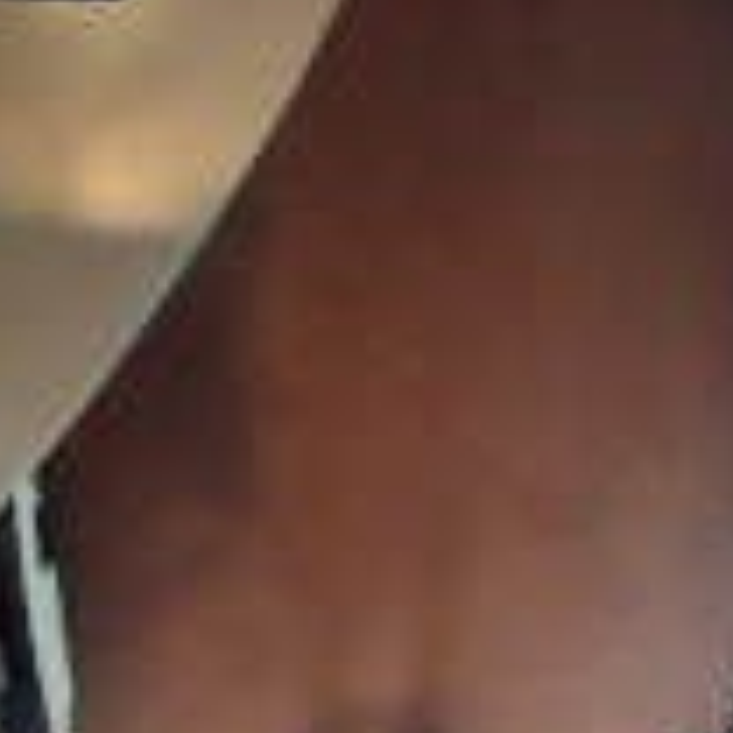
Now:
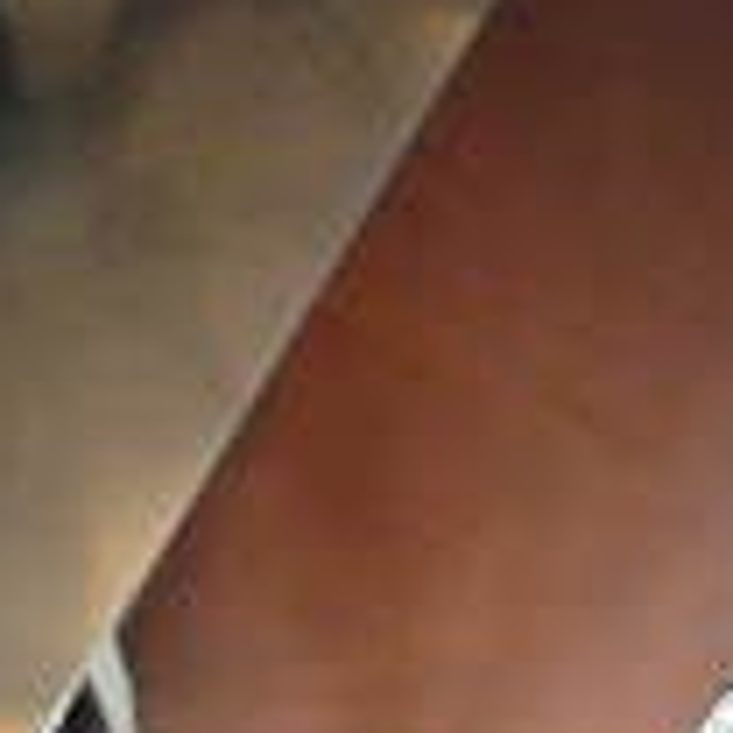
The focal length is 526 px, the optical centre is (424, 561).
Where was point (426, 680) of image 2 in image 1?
[357, 726]
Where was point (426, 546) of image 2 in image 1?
[362, 595]
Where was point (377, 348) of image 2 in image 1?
[328, 414]
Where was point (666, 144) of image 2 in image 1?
[606, 251]
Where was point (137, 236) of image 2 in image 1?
[86, 292]
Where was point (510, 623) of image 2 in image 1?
[443, 680]
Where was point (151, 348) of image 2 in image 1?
[85, 333]
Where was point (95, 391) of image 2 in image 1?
[63, 345]
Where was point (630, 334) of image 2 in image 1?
[564, 420]
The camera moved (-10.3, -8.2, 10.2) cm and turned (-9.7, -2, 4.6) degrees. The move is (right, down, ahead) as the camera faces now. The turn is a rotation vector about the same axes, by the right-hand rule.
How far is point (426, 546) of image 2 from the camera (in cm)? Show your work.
Same point in image 1: (362, 595)
Lens distortion: small
Without the rotation = (362, 595) rotated by (9.7, 2, -4.6) degrees = (380, 510)
Shift in x = 380 - 426 = -46 px
Pixels from centre = 380 - 424 = -44 px
Depth = (focal length * move right - pixels from centre * move ahead) / shift = (526 * (-10.3) - (-44) * 10.2) / (-46) = (-5417.8 - (-448.8)) / (-46) = -4969 / (-46) = 108.0 cm
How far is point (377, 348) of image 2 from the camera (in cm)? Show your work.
Same point in image 1: (328, 414)
Lens distortion: too large to triangulate
Estimated depth ≈ 84.1 cm
